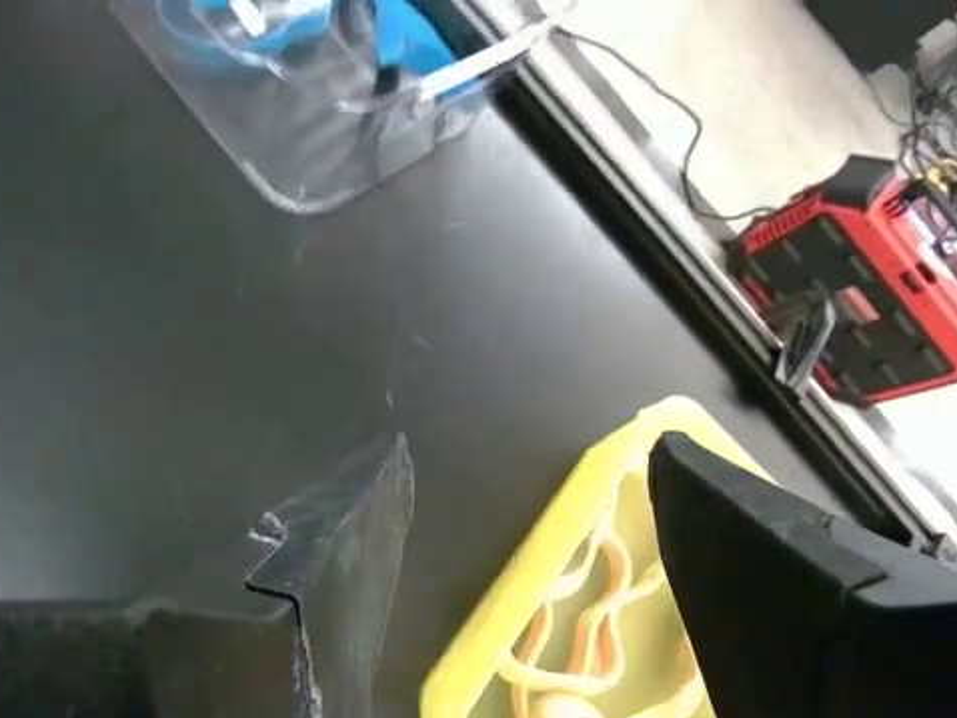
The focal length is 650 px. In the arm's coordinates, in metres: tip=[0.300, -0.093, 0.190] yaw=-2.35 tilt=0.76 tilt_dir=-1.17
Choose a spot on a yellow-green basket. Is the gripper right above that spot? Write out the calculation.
Yellow-green basket: at (593, 581)
Going straight down, the gripper lands at: (346, 539)
Offset right in the picture ≈ 0.124 m
Offset up in the picture ≈ -0.017 m
Picture right, in the arm's axes = (cos(yaw), sin(yaw)) = (cos(-2.35), sin(-2.35)) = (-0.703, -0.711)
Picture up, in the arm's axes = (-sin(yaw), cos(yaw)) = (0.711, -0.703)
Move = offset right * picture right + offset up * picture up = 0.124 * (-0.703, -0.711) + (-0.017) * (0.711, -0.703) = (-0.099, -0.076) m
New position = tip + move = (0.300, -0.093) + (-0.099, -0.076) = (0.201, -0.169) m
Length of the move = sqrt((-0.099)^2 + (-0.076)^2) = 0.125 m
Lined up (within 0.02 m)? 0.125 >= 0.02, so no
